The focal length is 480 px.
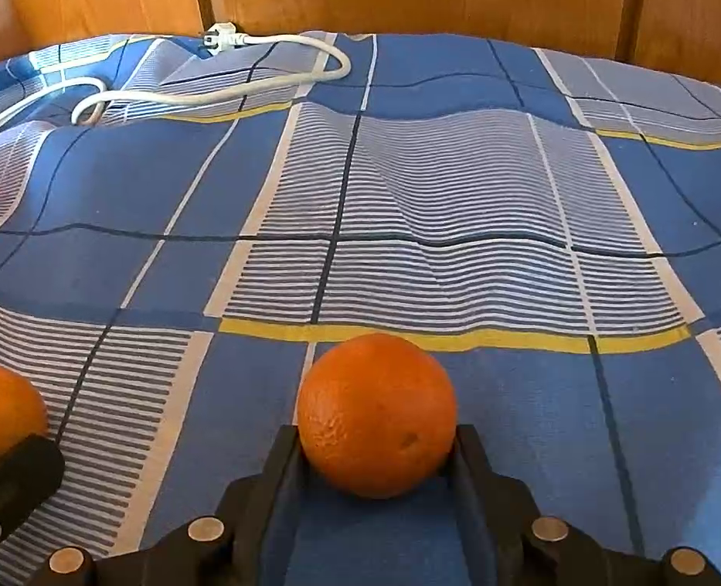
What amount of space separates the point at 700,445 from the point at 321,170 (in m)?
0.192

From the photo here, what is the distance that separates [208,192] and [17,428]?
141mm

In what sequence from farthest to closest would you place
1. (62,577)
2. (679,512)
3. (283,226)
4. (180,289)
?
(283,226) > (180,289) > (679,512) > (62,577)

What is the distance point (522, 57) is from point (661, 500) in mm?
319

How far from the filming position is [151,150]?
0.800ft

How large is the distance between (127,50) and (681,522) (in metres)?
0.501

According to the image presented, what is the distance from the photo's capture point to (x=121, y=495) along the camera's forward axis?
113mm

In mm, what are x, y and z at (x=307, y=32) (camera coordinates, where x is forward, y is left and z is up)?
(356, 45, 220)

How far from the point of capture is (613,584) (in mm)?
62

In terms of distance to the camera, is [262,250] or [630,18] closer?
[262,250]

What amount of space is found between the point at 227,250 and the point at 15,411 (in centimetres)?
10.3

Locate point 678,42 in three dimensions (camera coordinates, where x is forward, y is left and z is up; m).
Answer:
(0.330, -0.298, 0.242)

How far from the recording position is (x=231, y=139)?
247mm

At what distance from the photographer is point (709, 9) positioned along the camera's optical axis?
29.6 centimetres

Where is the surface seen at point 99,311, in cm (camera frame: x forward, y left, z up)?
(16.7, 10.3, -0.6)

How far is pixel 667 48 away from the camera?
0.337m

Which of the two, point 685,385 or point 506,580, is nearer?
point 506,580

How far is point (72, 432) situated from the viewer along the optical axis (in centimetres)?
12.8

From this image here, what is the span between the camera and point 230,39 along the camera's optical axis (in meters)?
0.373

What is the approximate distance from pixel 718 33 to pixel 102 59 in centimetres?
60.2

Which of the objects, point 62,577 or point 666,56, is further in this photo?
point 666,56

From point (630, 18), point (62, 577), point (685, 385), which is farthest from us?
point (630, 18)

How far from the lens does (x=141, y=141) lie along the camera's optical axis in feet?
0.820
